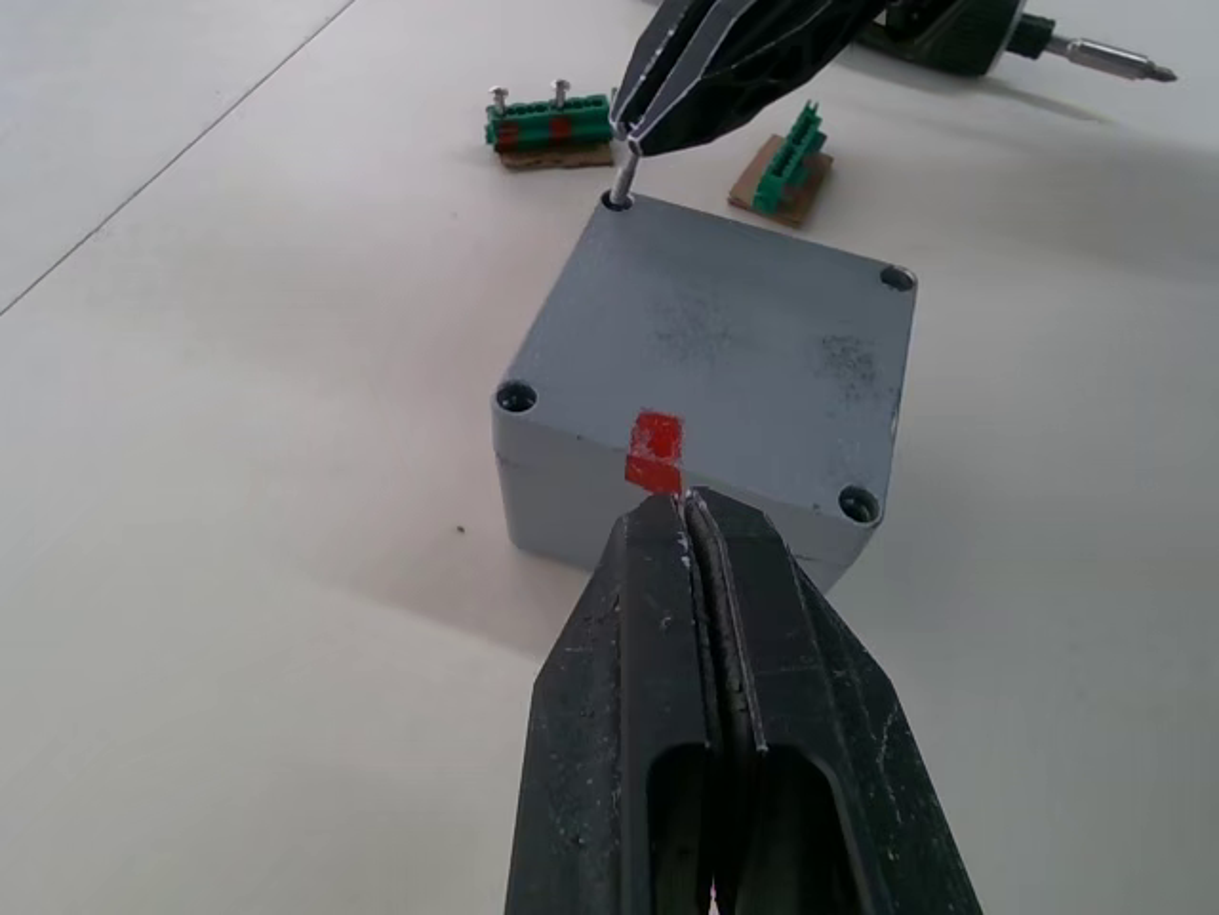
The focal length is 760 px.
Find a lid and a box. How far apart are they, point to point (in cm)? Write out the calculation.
Lid: pixel (724, 344), depth ≈ 14.9 cm
Box: pixel (570, 517), depth ≈ 16.1 cm
Gap in the image plane ≈ 4.7 cm
Depth gap = 16.1 - 14.9 = 1.2 cm
Distance = √(gap in the image plane² + depth gap²) = √(4.7² + 1.2²) = 4.9 cm
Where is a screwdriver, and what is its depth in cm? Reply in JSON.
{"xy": [989, 29], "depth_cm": 30.2}
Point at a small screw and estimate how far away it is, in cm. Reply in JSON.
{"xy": [625, 174], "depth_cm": 16.8}
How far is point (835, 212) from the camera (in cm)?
26.8
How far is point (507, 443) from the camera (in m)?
0.144
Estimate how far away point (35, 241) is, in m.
0.239
